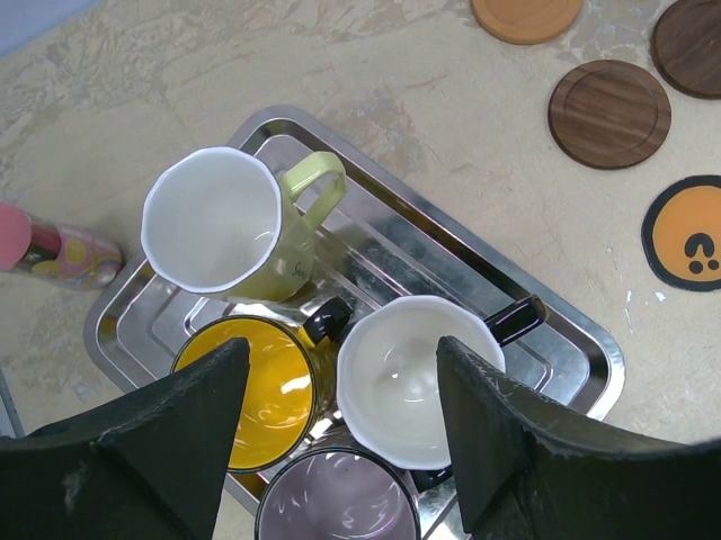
1. Tracing a straight line with your finger from the pink-capped bottle at (71, 258) toward the yellow cup, do you move right or left?
Right
2. Trading the positions of the yellow cup and the pink-capped bottle at (71, 258), which of them, the yellow cup or the pink-capped bottle at (71, 258), moves to the left?
The yellow cup
